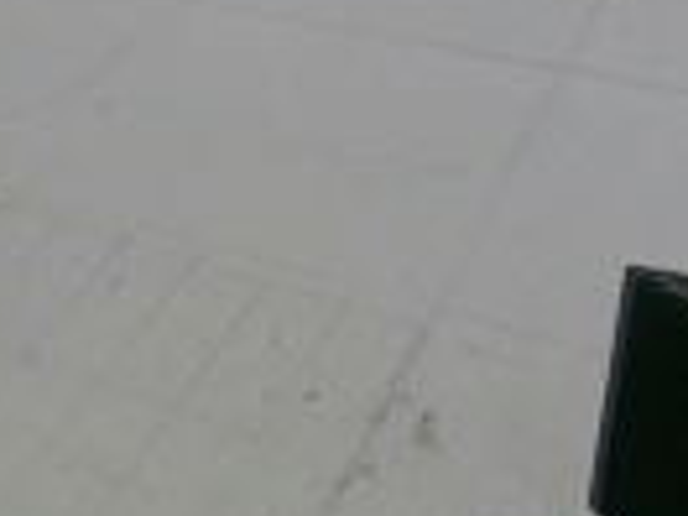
Q: What's the distance to the surface at column 112, row 482 from the camera position (centimeters)?
A: 22.5 cm
Q: Can you tell how far the surface at column 169, row 18 is from the camera (centimeters)?
A: 38.8 cm
Q: Which one is deeper in the image, the surface at column 284, row 372 or the surface at column 565, row 132?
A: The surface at column 565, row 132
Q: Depth to the surface at column 570, row 367, please. Answer in centimeters.
A: 26.4 cm
Q: What depth does the camera see the surface at column 502, row 330 at (centimeters)?
A: 27.1 cm
Q: Give an estimate of the distance between the surface at column 570, row 367 and the surface at column 112, row 482. Answer in centimeters.
A: 10.4 cm
Q: How far off is the surface at column 179, row 96 from whoever took this picture (centimeters)?
A: 34.7 cm
Q: The surface at column 179, row 96 from the surface at column 169, row 18, distance (centimeters)?
A: 5.4 cm
